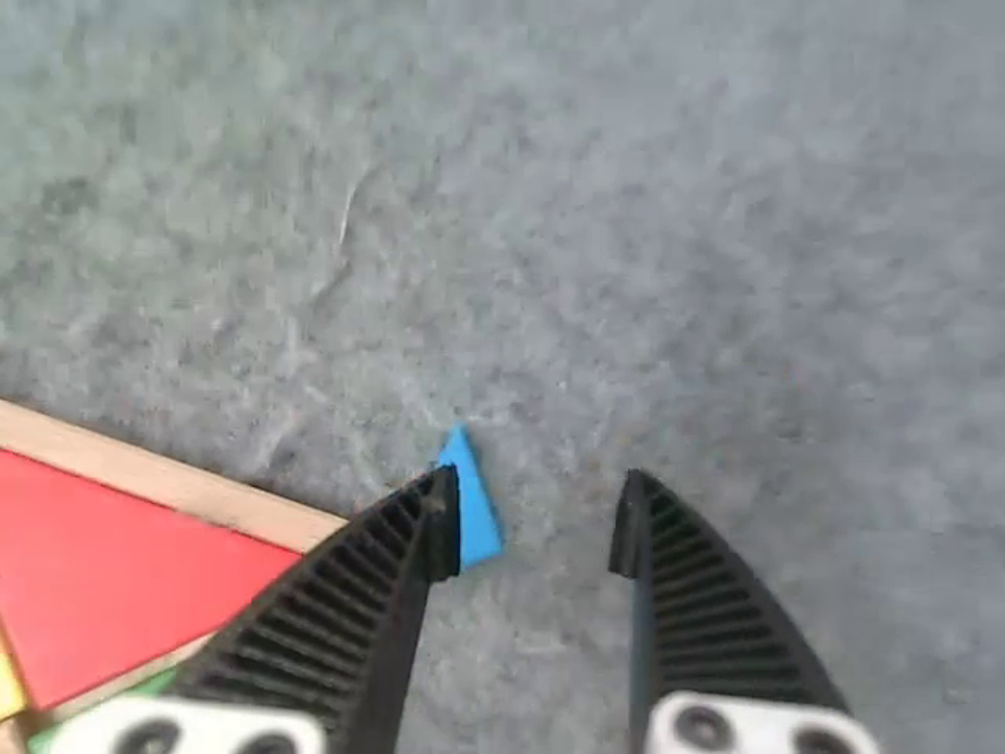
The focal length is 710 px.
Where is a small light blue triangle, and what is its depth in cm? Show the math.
Pixel: (479, 527)
Edges: (454, 427), (483, 557)
Apparent size = √((483 - 454)² + (557 - 427)²) = 133 px
Real size ≈ 3.6 cm
Depth = focal length × real size / apparent size = 710 × 3.6 / 133 = 19.2 cm
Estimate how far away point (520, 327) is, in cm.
20.9
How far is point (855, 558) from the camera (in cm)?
21.7
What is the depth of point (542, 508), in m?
0.20
